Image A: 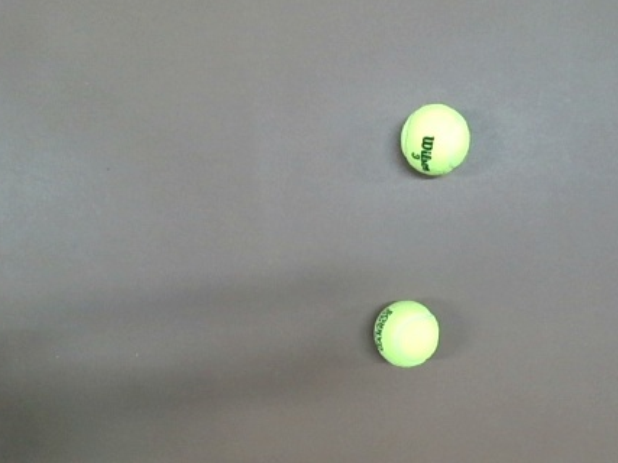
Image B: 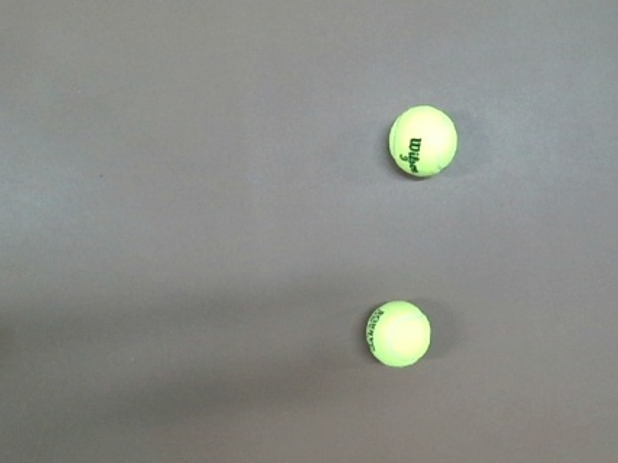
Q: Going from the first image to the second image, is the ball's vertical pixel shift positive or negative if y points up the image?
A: positive
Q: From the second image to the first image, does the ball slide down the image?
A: yes
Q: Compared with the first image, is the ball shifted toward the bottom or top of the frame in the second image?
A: top
